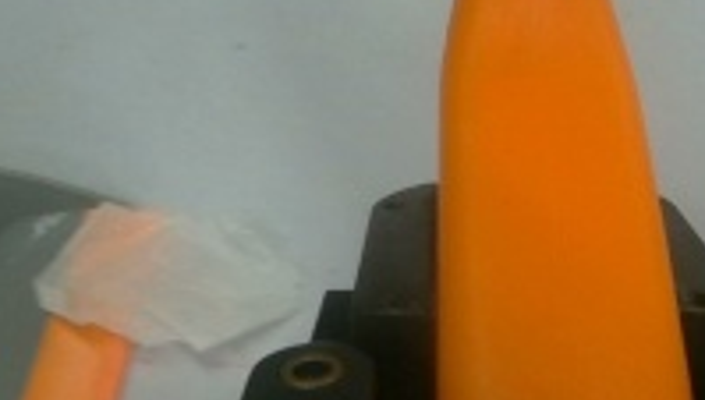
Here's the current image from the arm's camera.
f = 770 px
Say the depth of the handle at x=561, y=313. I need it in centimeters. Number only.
7.3
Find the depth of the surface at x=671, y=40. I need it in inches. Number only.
6.7
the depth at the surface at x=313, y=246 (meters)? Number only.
0.168
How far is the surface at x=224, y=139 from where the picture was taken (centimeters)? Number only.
19.1
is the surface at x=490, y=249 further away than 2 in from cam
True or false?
true
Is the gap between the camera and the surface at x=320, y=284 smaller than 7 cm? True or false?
false
